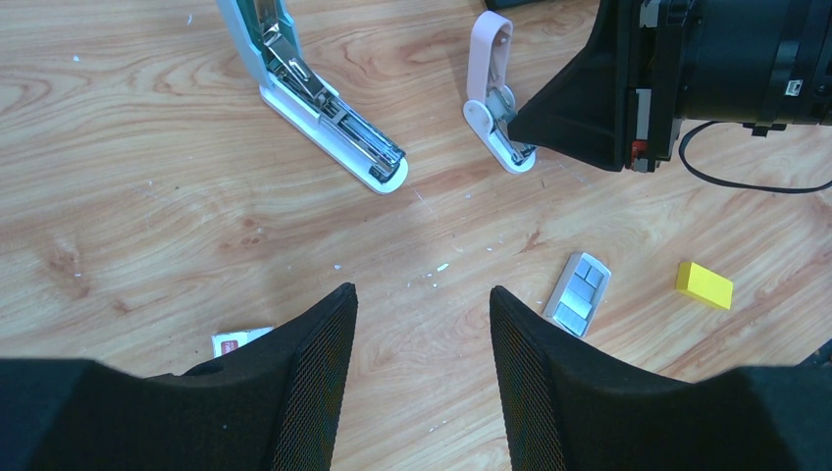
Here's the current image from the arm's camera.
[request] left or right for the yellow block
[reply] Right for the yellow block.
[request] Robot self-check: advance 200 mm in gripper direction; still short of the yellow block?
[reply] nope
